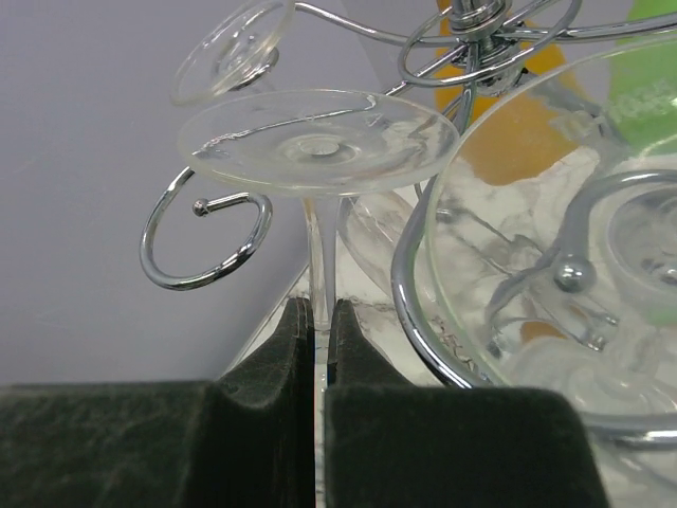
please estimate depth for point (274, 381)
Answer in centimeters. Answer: 7.8 cm
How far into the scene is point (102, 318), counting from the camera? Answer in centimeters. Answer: 45.7 cm
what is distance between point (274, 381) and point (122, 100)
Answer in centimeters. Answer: 44.7 cm
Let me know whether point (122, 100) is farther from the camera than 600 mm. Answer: No
